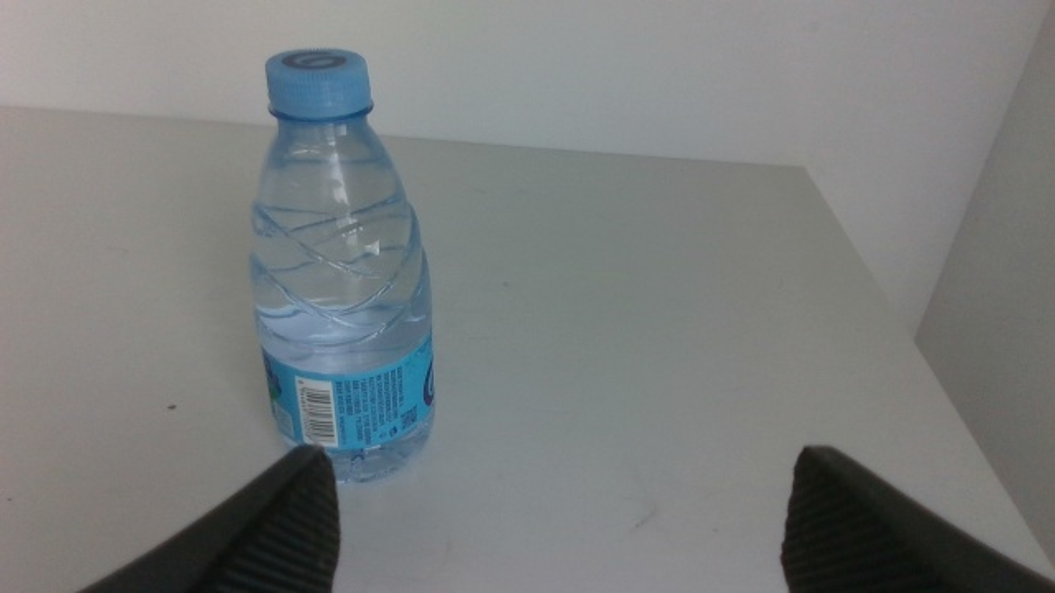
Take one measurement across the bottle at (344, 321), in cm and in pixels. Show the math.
Actual span ~ 16.2 cm
Edges: (314, 50), (363, 480)
Span in pixels = sqrt((363 - 314)**2 + (480 - 50)**2) = 433 px
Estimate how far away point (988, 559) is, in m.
0.082
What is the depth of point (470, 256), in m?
0.463
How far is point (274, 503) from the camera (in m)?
0.095
